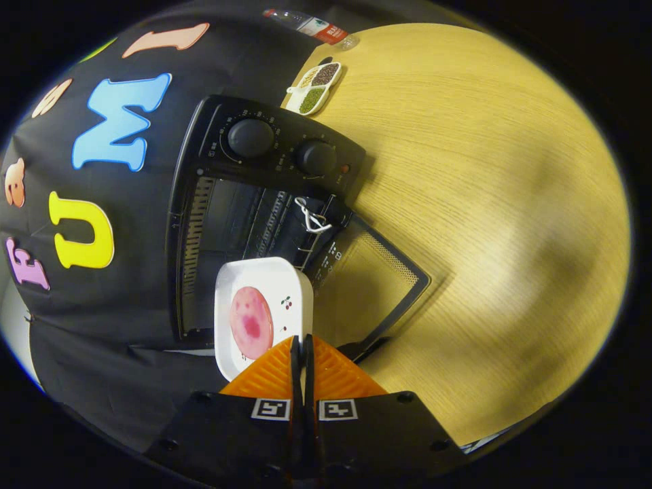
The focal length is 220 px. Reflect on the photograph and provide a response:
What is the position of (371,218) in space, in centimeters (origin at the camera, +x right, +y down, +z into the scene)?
(4.9, -3.2, 22.7)

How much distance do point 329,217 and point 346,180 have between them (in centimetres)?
5.1

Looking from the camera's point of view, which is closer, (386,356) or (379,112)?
(386,356)

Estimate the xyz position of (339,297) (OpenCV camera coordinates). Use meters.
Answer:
(0.016, 0.066, 0.234)

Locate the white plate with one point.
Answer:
(288,284)

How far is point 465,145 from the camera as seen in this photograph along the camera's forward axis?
0.155 meters

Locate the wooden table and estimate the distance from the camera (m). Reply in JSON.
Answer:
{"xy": [480, 203], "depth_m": 0.147}

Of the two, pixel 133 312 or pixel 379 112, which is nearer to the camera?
pixel 379 112

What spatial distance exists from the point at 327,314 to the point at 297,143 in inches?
8.23

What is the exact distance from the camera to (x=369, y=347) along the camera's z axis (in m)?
0.199

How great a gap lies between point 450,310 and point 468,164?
5.79 inches

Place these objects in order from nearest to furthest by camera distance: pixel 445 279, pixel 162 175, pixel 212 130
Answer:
pixel 212 130, pixel 445 279, pixel 162 175

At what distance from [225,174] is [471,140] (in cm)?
22.9

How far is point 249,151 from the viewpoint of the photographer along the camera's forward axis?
0.147 m

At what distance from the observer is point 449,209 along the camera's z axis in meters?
0.168

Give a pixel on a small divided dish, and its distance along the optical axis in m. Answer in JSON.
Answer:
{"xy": [316, 87], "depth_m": 0.317}

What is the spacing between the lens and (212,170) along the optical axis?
0.149 meters

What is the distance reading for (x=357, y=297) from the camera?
0.217 m

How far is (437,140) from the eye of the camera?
17.7cm

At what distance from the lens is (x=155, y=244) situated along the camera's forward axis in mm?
542
